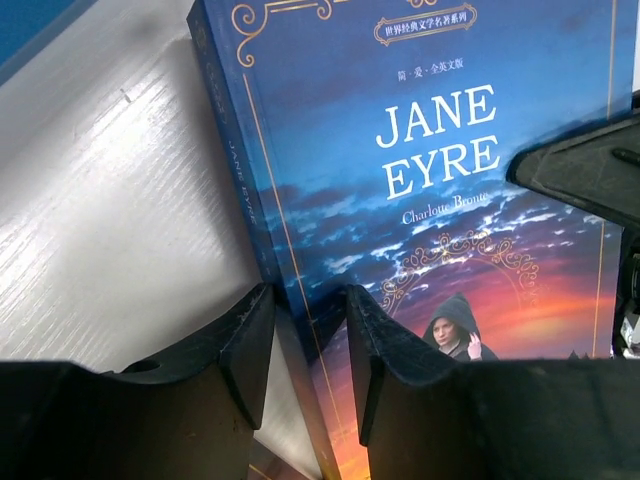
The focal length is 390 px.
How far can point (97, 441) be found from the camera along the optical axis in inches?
1.93

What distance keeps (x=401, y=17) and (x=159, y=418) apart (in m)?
0.133

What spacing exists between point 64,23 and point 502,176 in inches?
6.44

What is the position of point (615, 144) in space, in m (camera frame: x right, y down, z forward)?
(0.109, -0.038, 0.145)

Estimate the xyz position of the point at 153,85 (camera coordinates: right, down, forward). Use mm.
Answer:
(-60, -57, 137)

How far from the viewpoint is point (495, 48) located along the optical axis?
141mm

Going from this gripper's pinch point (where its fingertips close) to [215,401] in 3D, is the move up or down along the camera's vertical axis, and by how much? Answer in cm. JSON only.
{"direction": "down", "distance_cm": 2.1}

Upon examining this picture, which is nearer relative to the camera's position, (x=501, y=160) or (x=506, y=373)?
(x=506, y=373)

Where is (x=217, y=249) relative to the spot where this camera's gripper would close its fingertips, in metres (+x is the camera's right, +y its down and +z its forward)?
(-0.036, -0.015, 0.005)

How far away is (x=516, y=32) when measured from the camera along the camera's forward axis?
141mm

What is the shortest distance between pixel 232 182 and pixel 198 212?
0.018 meters

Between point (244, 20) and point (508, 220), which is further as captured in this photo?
point (508, 220)

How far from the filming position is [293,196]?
12.9cm

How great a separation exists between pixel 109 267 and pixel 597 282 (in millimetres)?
216

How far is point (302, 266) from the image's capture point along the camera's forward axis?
0.136 metres

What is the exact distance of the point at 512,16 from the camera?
13.8cm

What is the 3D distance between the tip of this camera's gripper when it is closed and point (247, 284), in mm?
29

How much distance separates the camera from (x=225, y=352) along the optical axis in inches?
3.76

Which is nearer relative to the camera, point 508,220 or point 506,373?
point 506,373

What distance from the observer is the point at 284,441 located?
178 mm

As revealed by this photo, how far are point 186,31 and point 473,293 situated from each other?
0.156 metres

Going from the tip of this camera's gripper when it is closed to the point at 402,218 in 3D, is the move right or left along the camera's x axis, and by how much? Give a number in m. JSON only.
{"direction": "right", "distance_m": 0.036}

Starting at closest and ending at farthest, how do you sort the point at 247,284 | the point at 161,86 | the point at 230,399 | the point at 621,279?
1. the point at 230,399
2. the point at 161,86
3. the point at 247,284
4. the point at 621,279

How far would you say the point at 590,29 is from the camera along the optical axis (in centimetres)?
14.3

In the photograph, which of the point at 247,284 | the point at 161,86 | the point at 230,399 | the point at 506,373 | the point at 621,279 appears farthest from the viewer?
the point at 621,279

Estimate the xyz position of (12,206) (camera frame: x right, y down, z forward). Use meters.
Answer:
(-0.096, -0.012, 0.119)

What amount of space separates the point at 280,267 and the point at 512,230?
0.102 meters
